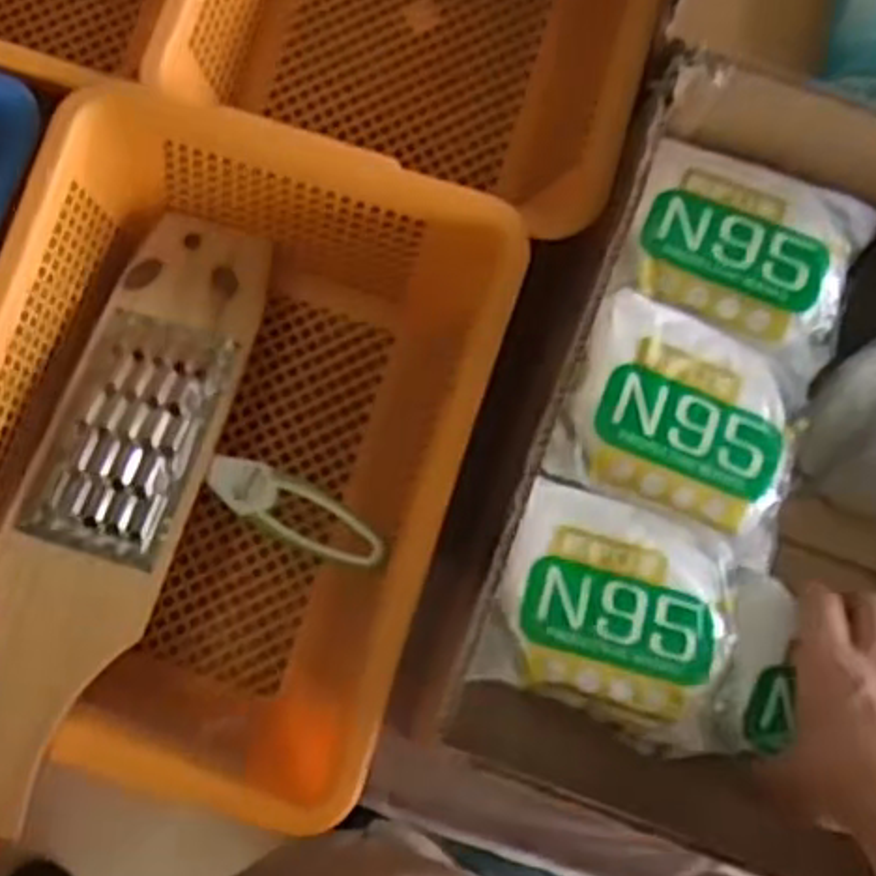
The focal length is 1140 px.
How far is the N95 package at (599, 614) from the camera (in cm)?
64.4
